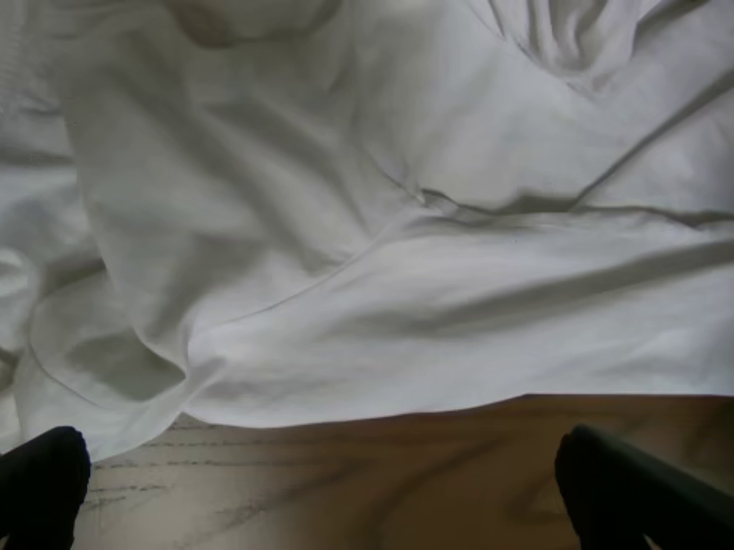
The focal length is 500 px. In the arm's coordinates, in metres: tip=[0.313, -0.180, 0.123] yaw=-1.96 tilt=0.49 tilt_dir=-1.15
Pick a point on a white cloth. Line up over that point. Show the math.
White cloth: pixel (265, 213)
Going straight down, the gripper lands at: (224, 329)
Error right in the picture ≈ 0.020 m
Error up in the picture ≈ 0.047 m
Picture right, in the arm's axes = (cos(yaw), sin(yaw)) = (cos(-1.96), sin(-1.96)) = (-0.379, -0.925)
Picture up, in the arm's axes = (-sin(yaw), cos(yaw)) = (0.925, -0.379)
Move = error right × picture right + error up × picture up = 0.020 × (-0.379, -0.925) + 0.047 × (0.925, -0.379) = (0.036, -0.036) m
Goal = tip + move = (0.313, -0.180) + (0.036, -0.036) = (0.349, -0.216) m
Length of the move = √(0.036² + (-0.036)²) = 0.051 m
Lined up before moving (within 0.02 m)? 0.051 ≥ 0.02, so no
